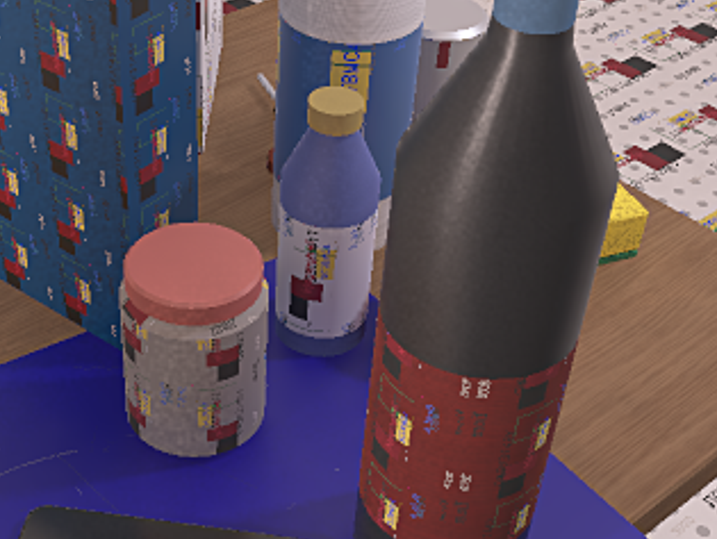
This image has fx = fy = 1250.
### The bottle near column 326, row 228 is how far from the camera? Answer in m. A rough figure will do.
0.70 m.

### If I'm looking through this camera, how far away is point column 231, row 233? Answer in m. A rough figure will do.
0.66 m.

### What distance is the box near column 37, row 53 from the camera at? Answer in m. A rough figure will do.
0.65 m.

